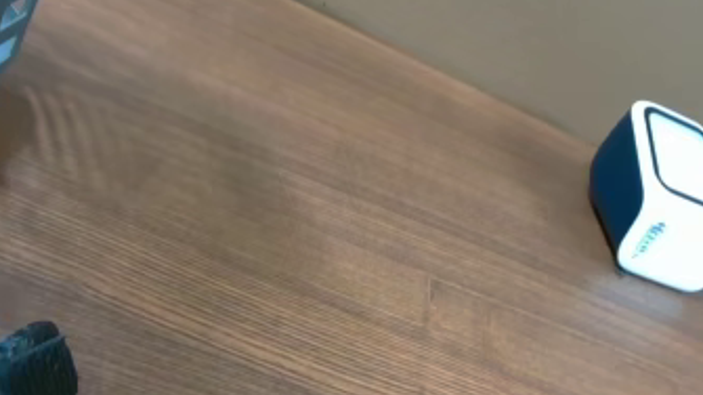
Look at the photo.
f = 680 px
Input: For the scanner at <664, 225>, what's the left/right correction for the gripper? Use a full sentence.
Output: The lateral shift required before the jaws line up with the scanner at <664, 225> is 17.7 cm right.
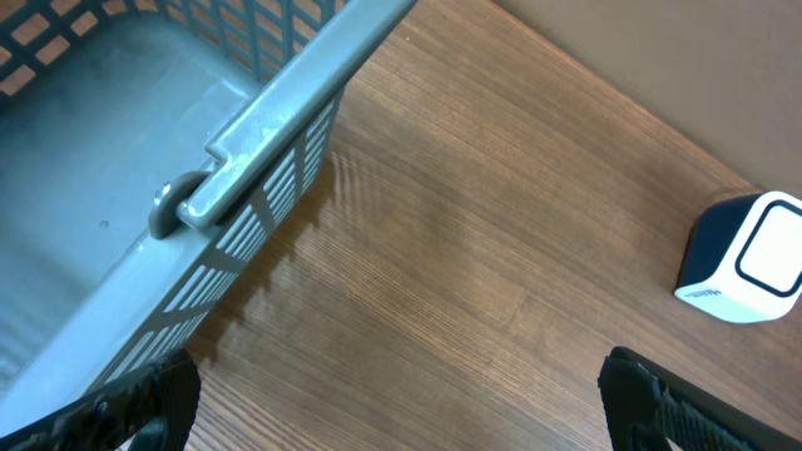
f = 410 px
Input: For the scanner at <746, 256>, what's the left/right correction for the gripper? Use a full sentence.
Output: The lateral shift required before the jaws line up with the scanner at <746, 256> is 33.6 cm right.
